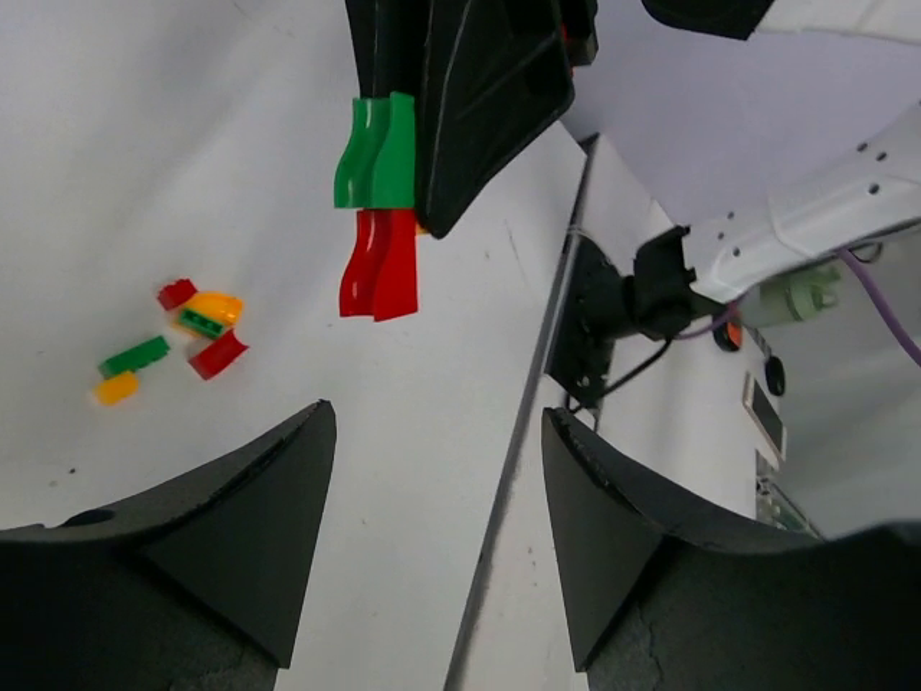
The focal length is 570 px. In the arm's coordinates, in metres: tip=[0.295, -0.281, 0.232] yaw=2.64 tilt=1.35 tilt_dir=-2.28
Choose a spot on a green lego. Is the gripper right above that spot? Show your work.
Green lego: pixel (135, 359)
Where the gripper would land: (174, 493)
Error right in the picture: about -0.036 m
Error up in the picture: about 0.064 m
Picture right, in the arm's axes = (cos(yaw), sin(yaw)) = (cos(2.64), sin(2.64)) = (-0.877, 0.481)
Picture up, in the arm's axes = (-sin(yaw), cos(yaw)) = (-0.481, -0.877)
Move = error right * picture right + error up * picture up = -0.036 * (-0.877, 0.481) + 0.064 * (-0.481, -0.877) = (0.001, -0.073) m
New position = tip + move = (0.295, -0.281) + (0.001, -0.073) = (0.296, -0.354) m
Distance to move = sqrt(0.001^2 + (-0.073)^2) = 0.073 m
Lined up (within 0.02 m)? 0.073 >= 0.02, so no
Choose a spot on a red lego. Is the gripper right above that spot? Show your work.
Red lego: pixel (216, 359)
Where the gripper would land: (174, 493)
Error right in the picture: about 0.004 m
Error up in the picture: about 0.075 m
Picture right, in the arm's axes = (cos(yaw), sin(yaw)) = (cos(2.64), sin(2.64)) = (-0.877, 0.481)
Picture up, in the arm's axes = (-sin(yaw), cos(yaw)) = (-0.481, -0.877)
Move = error right * picture right + error up * picture up = 0.004 * (-0.877, 0.481) + 0.075 * (-0.481, -0.877) = (-0.040, -0.064) m
New position = tip + move = (0.295, -0.281) + (-0.040, -0.064) = (0.255, -0.345) m
Distance to move = sqrt((-0.040)^2 + (-0.064)^2) = 0.075 m
Lined up (within 0.02 m)? 0.075 >= 0.02, so no
